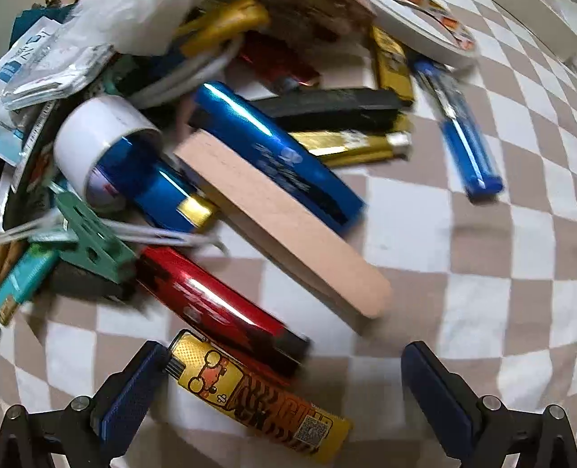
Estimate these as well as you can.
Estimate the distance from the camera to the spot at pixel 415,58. about 15.2cm
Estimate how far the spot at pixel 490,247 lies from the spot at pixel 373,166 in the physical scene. about 8.5cm
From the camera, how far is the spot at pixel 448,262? about 13.2cm
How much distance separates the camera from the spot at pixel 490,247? about 13.3cm
